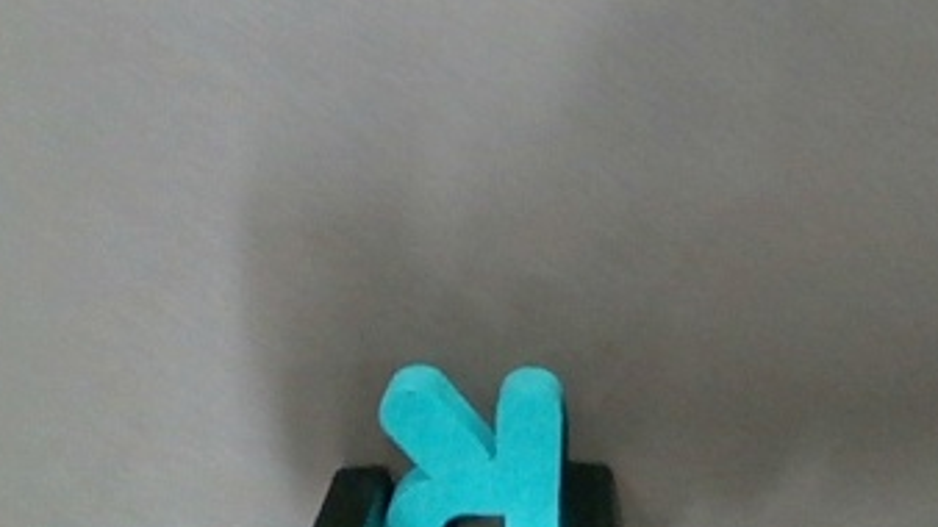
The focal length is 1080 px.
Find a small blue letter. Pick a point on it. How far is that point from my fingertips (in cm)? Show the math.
Where the fingertips would meet: pixel (471, 520), depth ≈ 16.4 cm
Small blue letter: pixel (470, 472), depth ≈ 14.8 cm
Forward = object depth − fingertip depth = 14.8 − 16.4 = -1.6 cm
Right of the fingertips ≈ 0.1 cm
Down from the fingertips ≈ -1.2 cm
Total distance = √(forward² + right² + down²) = √((-1.6)² + 0.1² + (-1.2)²) = 2.0 cm
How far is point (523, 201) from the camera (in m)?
0.154
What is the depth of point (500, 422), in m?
0.147
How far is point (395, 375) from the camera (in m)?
0.149
